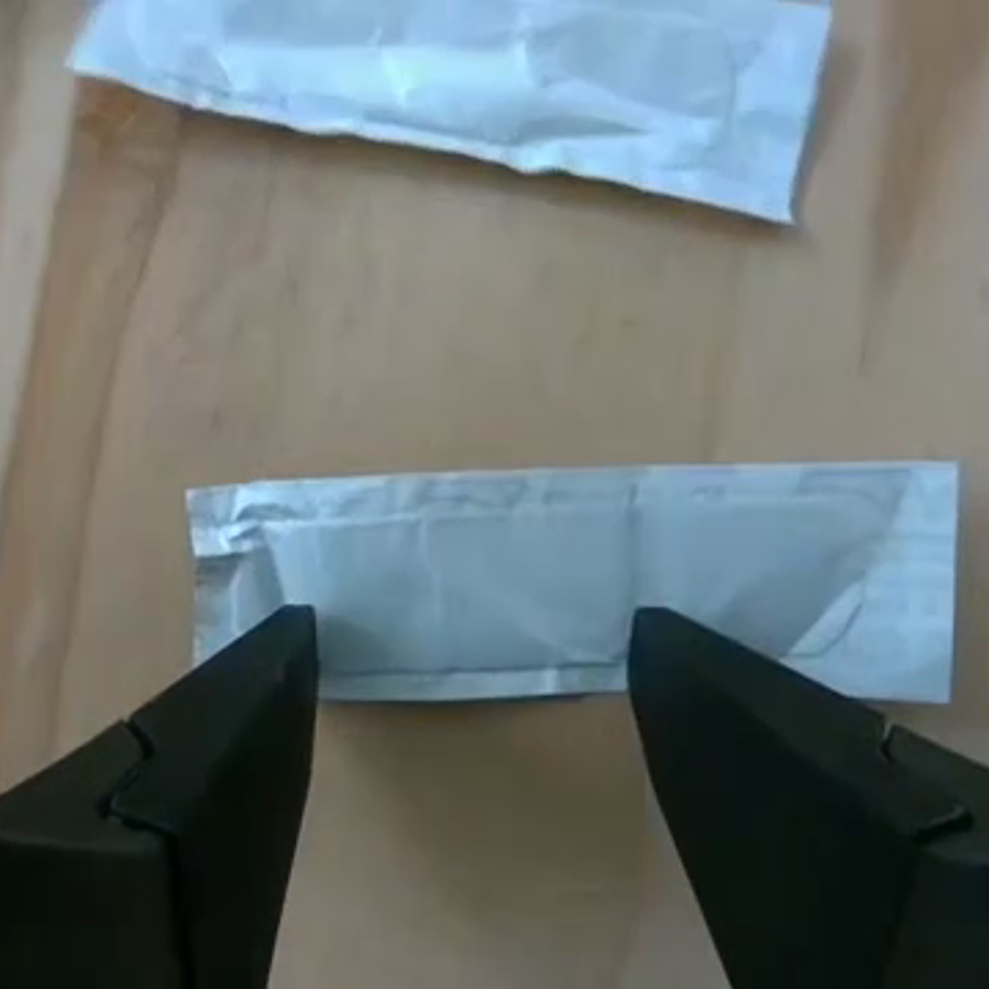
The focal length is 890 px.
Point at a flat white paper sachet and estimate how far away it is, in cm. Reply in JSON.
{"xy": [589, 575], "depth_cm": 10.9}
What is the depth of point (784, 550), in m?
0.108
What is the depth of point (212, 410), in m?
0.111
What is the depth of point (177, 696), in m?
0.079
